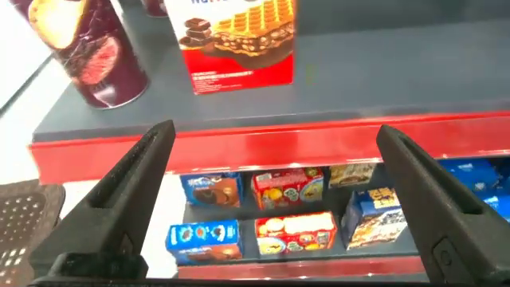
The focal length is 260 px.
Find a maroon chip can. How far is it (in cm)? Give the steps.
Position in the image: (91, 48)
Edge pixels: (59, 60), (118, 16)
Size in the image = sqrt((118 - 59)^2 + (60 - 16)^2) = 74 px
Actual size: about 6.2 cm
Depth = focal length * actual size / size in the image = 260 * 6.2 / 74 = 21.8 cm
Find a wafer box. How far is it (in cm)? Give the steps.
Position in the image: (238, 40)
Edge pixels: (179, 47), (293, 47)
Size in the image = 293 - 179 = 114 px
Actual size: about 9.6 cm
Depth = focal length * actual size / size in the image = 260 * 9.6 / 114 = 21.9 cm
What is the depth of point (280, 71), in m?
0.241
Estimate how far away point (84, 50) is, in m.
0.214
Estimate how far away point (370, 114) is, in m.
0.224
